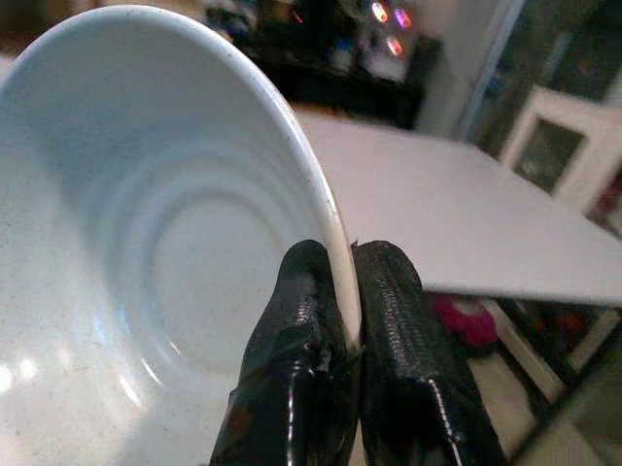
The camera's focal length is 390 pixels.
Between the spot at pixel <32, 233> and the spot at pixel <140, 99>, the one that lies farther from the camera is the spot at pixel <32, 233>.
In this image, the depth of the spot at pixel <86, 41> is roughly 10 centimetres.
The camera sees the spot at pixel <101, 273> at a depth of 14 centimetres.
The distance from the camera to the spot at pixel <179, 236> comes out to 14 centimetres.
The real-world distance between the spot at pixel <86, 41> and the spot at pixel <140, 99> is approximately 2 centimetres.
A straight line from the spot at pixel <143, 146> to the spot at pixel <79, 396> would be 9 centimetres long.
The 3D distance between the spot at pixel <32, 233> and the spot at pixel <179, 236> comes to 5 centimetres.
